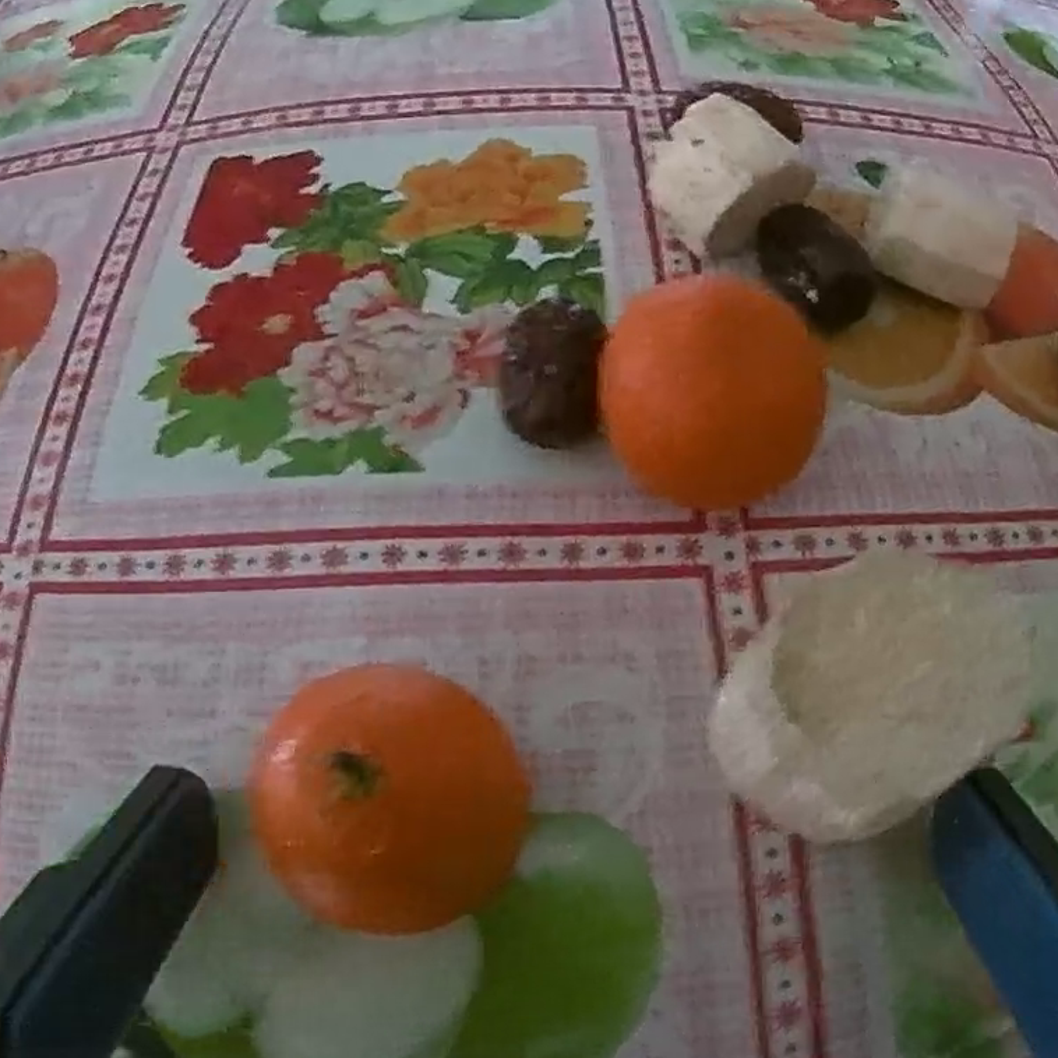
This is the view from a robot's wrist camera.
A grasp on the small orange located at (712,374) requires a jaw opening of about 3 cm.
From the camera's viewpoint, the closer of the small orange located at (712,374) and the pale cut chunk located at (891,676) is the pale cut chunk.
